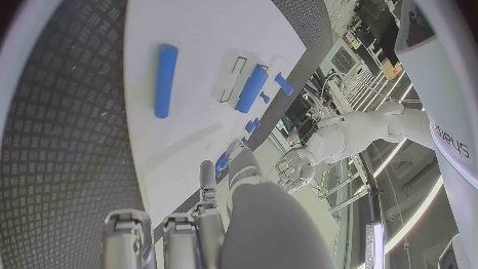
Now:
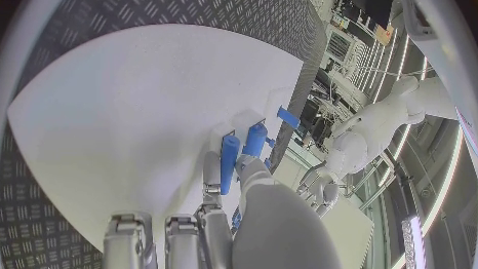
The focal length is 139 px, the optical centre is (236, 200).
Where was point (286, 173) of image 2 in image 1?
[269, 156]
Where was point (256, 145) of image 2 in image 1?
[258, 80]
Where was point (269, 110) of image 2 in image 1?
[270, 68]
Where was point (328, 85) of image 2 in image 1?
[322, 84]
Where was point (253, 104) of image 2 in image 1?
[260, 54]
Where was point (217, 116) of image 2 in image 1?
[236, 43]
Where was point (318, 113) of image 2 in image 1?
[308, 112]
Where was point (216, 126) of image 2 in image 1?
[233, 50]
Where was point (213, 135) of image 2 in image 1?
[230, 53]
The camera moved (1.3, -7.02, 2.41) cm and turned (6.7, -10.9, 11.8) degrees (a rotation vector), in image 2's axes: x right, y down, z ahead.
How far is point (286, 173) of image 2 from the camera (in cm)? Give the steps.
Match in image 1: (269, 156)
Lens distortion: too large to triangulate
Estimated depth ≈ 119.8 cm
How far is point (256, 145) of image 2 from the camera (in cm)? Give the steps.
Match in image 1: (258, 80)
Lens distortion: too large to triangulate
Estimated depth ≈ 14.5 cm
